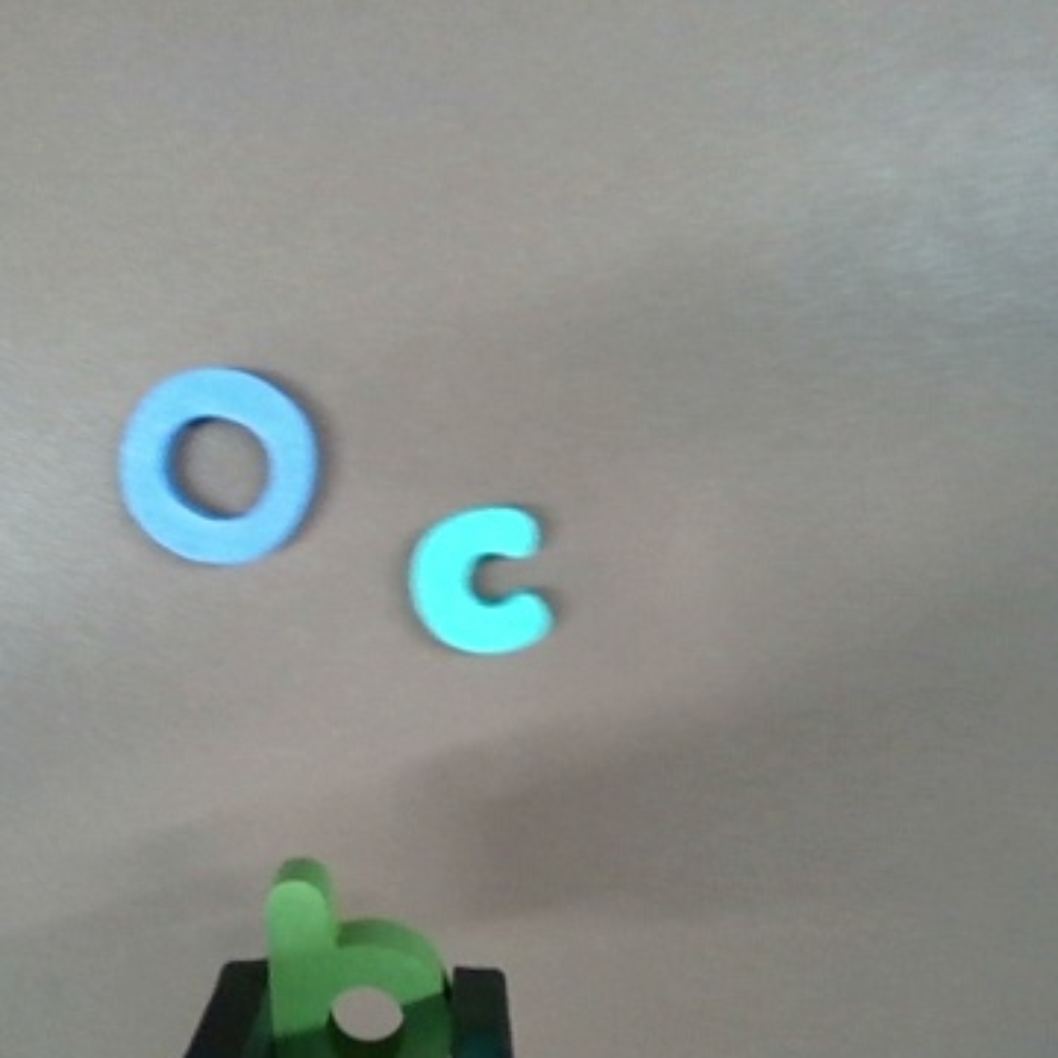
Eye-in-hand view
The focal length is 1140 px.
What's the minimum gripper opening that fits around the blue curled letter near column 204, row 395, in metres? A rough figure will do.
approximately 0.03 m
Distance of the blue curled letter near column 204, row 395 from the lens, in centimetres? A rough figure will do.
approximately 19 cm
